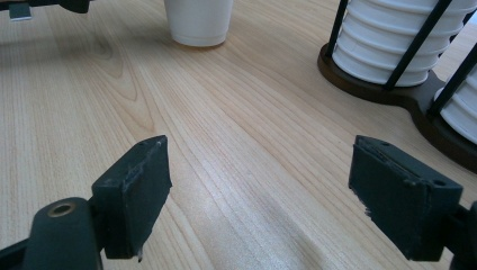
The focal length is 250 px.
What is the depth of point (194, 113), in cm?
18.8
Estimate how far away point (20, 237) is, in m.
0.11
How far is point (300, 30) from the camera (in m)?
0.31
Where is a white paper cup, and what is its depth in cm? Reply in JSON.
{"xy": [197, 17], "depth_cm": 23.8}
